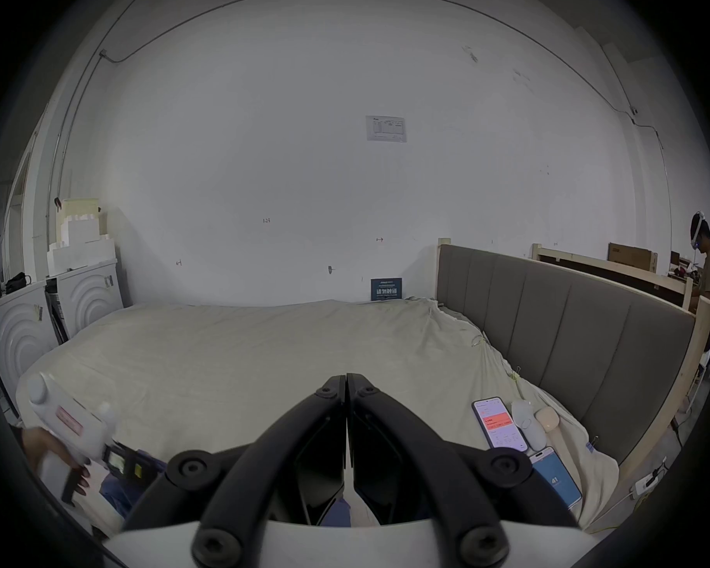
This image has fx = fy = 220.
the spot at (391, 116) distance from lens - 39 in
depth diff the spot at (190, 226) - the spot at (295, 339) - 12 in
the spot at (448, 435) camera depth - 14 in
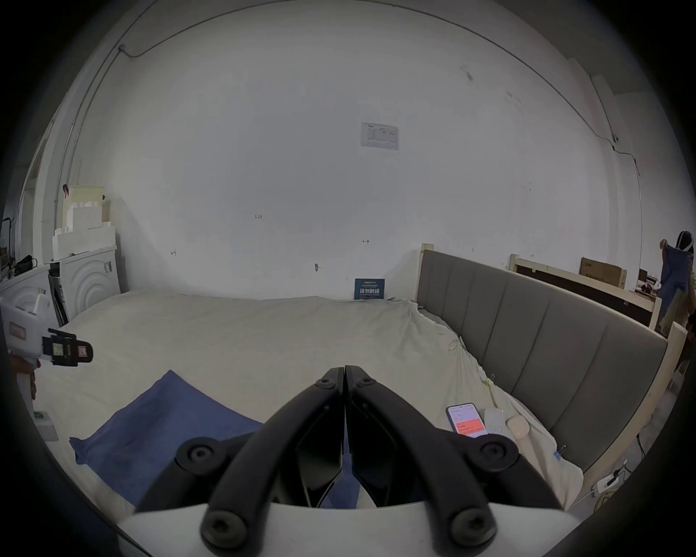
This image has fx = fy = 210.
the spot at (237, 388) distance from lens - 17 in
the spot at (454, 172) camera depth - 42 in
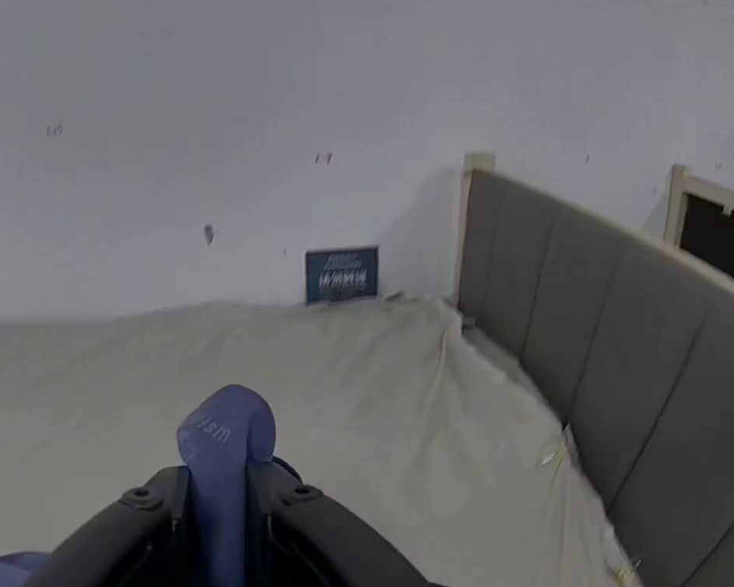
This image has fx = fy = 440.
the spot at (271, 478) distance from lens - 4 in
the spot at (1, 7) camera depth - 23 in
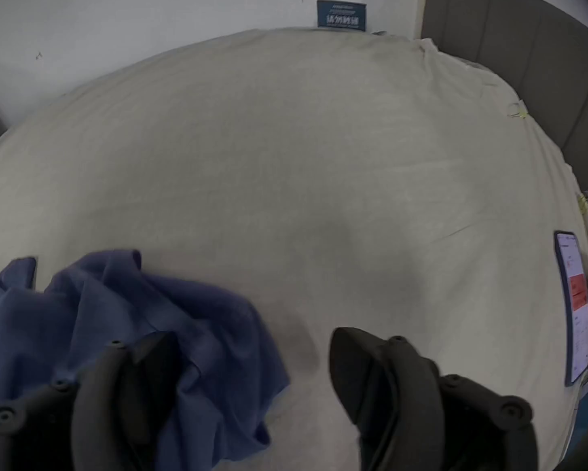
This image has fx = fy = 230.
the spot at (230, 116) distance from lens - 9 in
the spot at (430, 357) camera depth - 4 in
